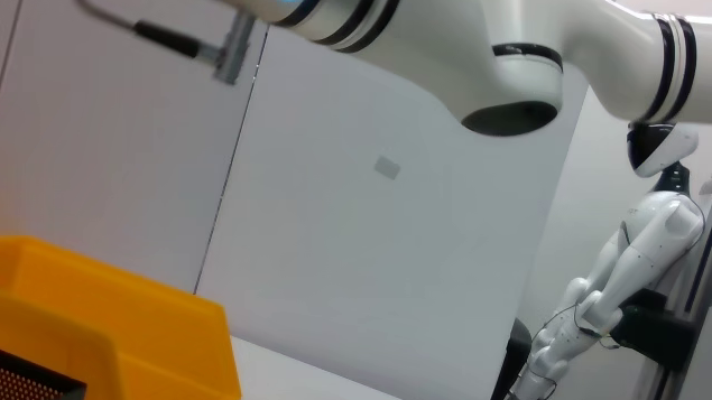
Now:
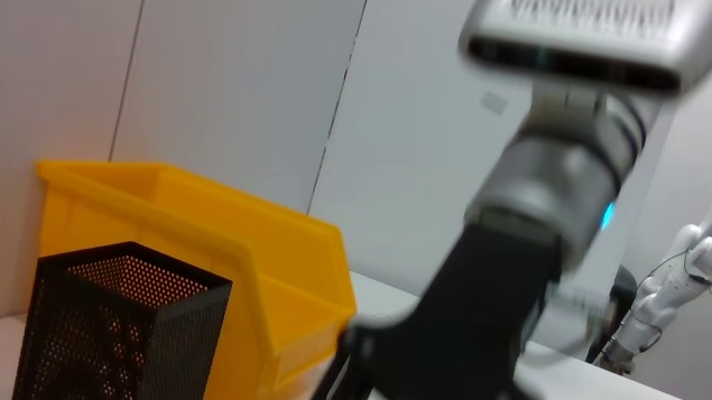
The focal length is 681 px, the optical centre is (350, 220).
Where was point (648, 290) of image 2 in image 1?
[542, 343]
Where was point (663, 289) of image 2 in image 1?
[556, 342]
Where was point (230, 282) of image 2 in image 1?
[85, 385]
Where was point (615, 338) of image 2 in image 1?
[512, 392]
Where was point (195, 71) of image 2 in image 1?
[68, 137]
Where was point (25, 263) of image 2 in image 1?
out of view
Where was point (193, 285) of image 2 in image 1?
[46, 390]
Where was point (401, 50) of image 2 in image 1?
[296, 115]
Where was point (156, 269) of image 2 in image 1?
[0, 371]
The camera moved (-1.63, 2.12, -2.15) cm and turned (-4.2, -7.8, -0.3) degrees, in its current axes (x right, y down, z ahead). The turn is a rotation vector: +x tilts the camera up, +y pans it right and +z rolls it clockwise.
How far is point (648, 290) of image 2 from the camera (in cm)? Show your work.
Match in image 1: (542, 343)
Lens distortion: small
Without the rotation = (542, 343) rotated by (4.2, 7.8, 0.3) degrees = (643, 298)
Shift in y = 298 - 290 = 8 px, too small to triangulate
Depth ~ 197.7 cm
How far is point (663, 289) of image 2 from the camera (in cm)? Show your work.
Match in image 1: (556, 342)
Lens distortion: small
Without the rotation = (556, 342) rotated by (4.2, 7.8, 0.3) degrees = (659, 297)
Shift in y = 297 - 289 = 8 px, too small to triangulate
Depth ~ 188.1 cm
